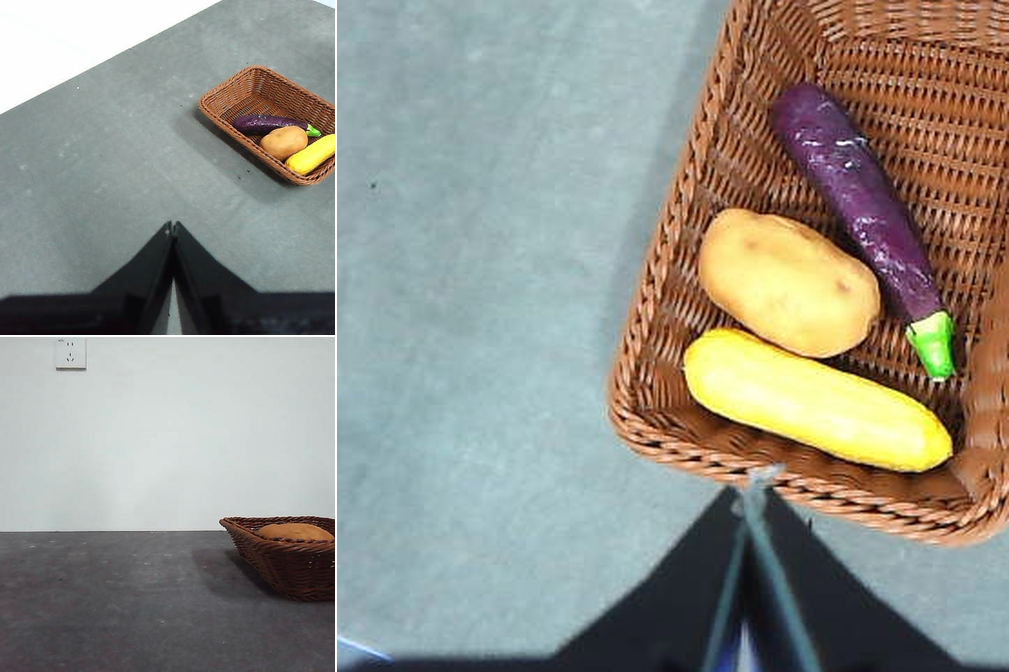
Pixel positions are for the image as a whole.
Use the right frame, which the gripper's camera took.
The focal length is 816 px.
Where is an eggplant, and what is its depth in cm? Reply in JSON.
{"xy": [857, 204], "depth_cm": 39.1}
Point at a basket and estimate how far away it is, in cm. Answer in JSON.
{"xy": [957, 129], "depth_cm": 43.8}
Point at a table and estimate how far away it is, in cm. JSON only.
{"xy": [401, 184], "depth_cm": 50.6}
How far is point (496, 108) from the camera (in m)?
0.506
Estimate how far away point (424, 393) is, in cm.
47.0
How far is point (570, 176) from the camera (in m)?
0.484
